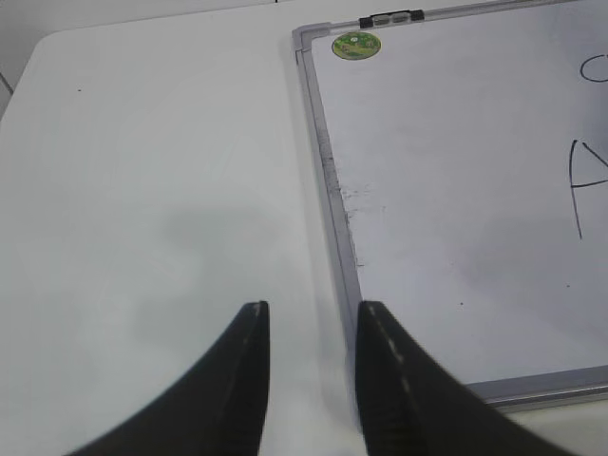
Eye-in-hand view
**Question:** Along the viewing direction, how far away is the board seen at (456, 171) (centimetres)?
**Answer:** 40.9 centimeters

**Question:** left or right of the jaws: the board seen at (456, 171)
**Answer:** Right

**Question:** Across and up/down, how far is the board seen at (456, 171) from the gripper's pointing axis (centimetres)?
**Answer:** Right by 12.8 centimeters / down by 3.7 centimeters

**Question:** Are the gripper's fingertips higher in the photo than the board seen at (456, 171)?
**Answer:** No

